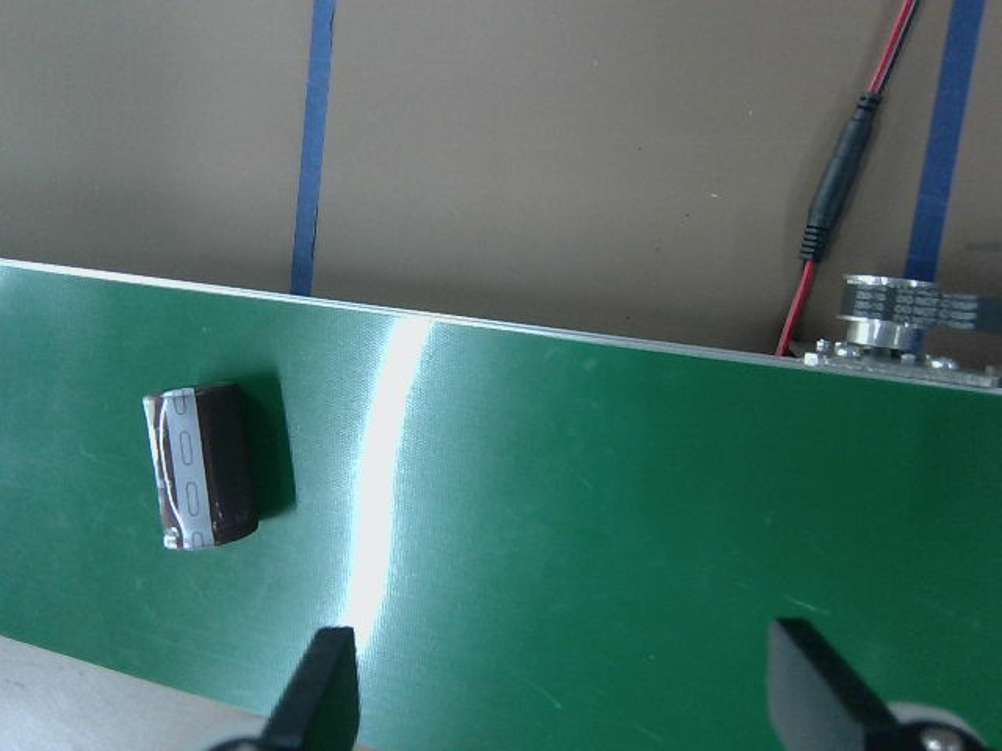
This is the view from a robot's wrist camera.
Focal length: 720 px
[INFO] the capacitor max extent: 0.054 m.
